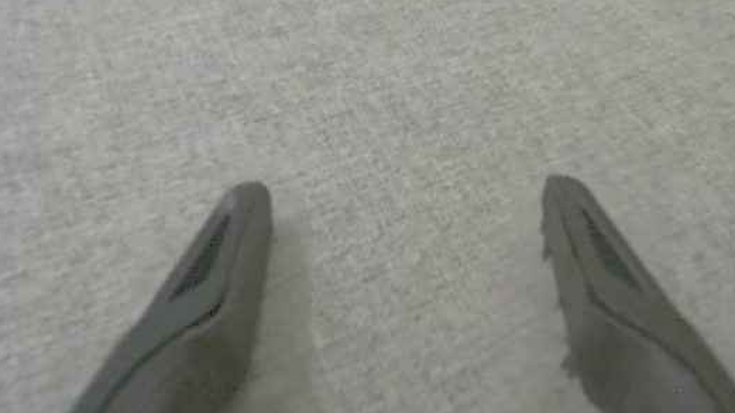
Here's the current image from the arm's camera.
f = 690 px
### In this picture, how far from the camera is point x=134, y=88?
The depth is 121 mm.

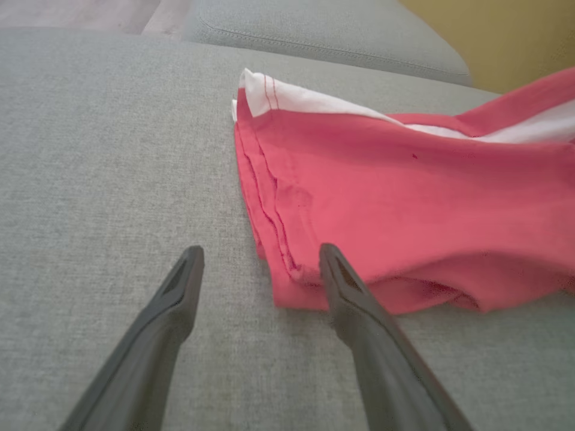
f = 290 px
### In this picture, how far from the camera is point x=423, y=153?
The depth is 175 mm.

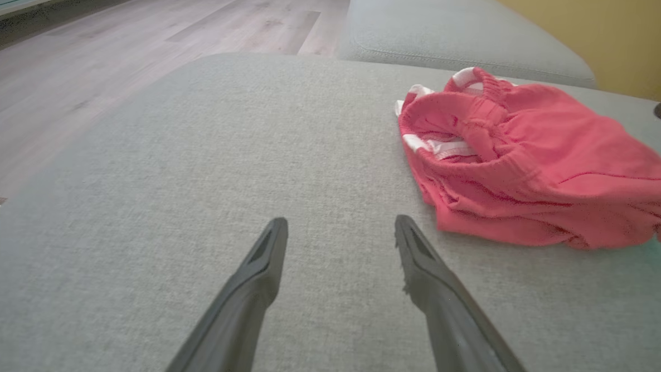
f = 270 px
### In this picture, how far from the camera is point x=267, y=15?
The depth is 1967 mm.

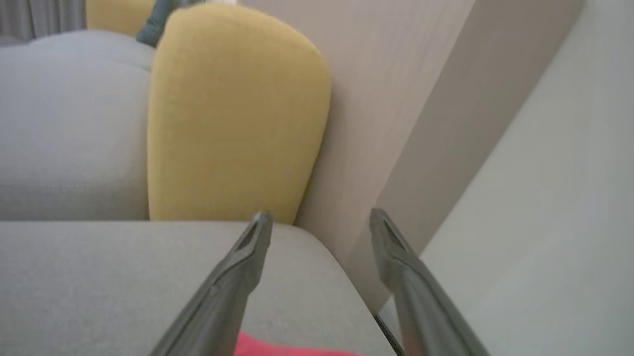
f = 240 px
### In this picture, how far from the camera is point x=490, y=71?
The depth is 308 mm.

